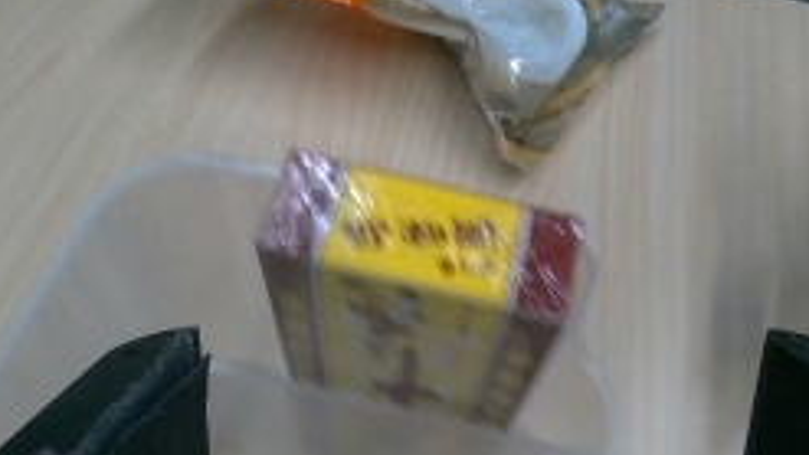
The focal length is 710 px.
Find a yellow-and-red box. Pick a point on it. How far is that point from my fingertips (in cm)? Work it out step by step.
Where the fingertips would meet: at (476, 371), depth: about 11.4 cm
Yellow-and-red box: at (417, 283), depth: about 13.0 cm
Forward = object depth - fingertip depth = 13.0 - 11.4 = 1.6 cm
Right of the fingertips: about -0.9 cm
Down from the fingertips: about -1.5 cm
Straight-line distance = sqrt(forward^2 + right^2 + down^2) = sqrt(1.6^2 + (-0.9)^2 + (-1.5)^2) = 2.4 cm
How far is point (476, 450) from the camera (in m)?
0.194
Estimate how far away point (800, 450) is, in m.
0.087
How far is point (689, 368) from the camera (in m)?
0.270
